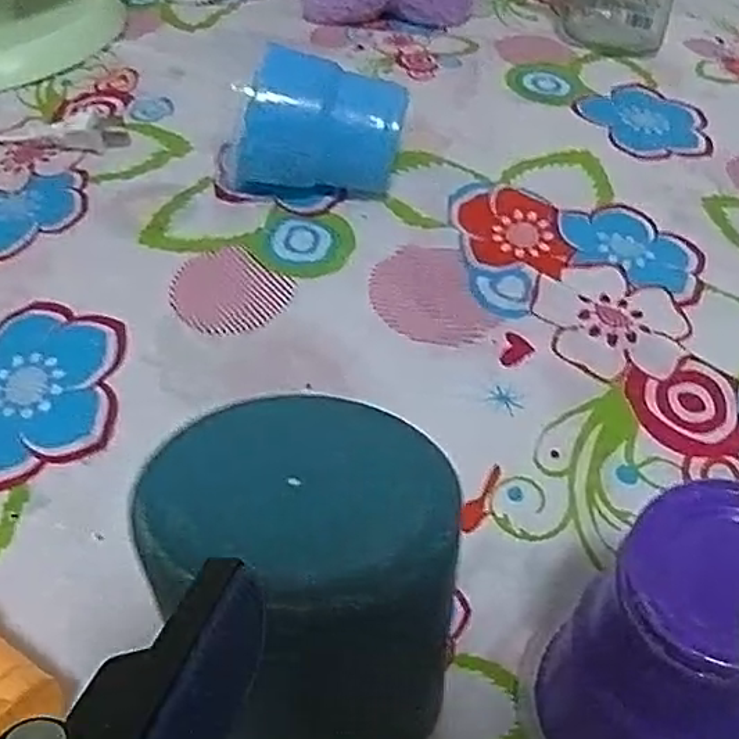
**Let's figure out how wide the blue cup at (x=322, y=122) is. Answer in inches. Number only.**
2.8

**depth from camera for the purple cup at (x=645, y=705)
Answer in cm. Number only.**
18.1

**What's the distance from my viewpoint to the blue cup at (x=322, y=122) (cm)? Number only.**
36.3

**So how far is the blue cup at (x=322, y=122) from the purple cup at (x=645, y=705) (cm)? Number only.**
28.0

